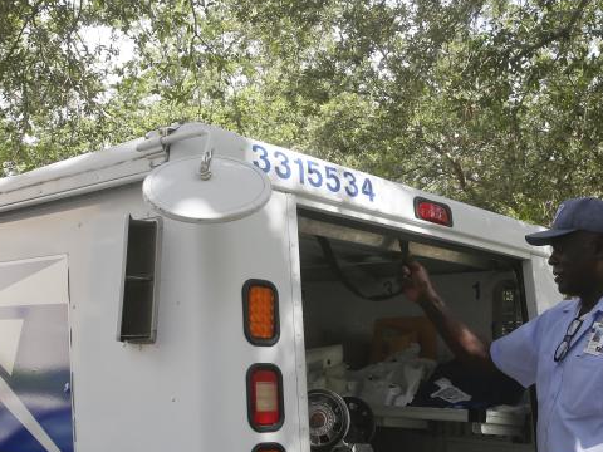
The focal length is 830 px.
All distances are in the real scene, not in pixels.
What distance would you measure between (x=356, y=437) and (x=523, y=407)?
73 cm

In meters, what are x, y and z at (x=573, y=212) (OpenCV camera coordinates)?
(0.90, -0.04, 2.68)

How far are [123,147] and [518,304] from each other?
206 cm

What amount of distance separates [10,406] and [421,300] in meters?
1.54

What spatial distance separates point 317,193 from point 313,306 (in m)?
2.18

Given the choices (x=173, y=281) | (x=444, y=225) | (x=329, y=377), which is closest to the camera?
(x=173, y=281)

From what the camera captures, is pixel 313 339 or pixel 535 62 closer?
pixel 313 339

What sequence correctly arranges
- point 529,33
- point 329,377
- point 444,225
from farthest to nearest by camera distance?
point 529,33 > point 329,377 > point 444,225

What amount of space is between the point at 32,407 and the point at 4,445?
0.73 feet

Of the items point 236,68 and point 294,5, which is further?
point 236,68

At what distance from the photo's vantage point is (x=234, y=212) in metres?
2.09

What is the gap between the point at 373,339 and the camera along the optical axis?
4.47m

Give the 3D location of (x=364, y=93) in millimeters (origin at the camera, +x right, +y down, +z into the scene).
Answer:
(913, -1877, 11886)

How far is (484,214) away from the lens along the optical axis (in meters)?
3.35

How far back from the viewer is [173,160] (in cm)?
234

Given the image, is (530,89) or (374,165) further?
(374,165)

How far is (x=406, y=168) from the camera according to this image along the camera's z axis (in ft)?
45.8

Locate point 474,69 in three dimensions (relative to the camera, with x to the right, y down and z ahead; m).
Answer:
(1.72, -1.56, 8.25)

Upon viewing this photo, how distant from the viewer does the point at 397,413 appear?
358 centimetres

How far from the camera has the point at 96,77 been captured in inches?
400

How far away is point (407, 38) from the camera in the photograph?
8.93m

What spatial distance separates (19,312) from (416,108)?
9502 mm

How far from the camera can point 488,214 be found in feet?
11.1
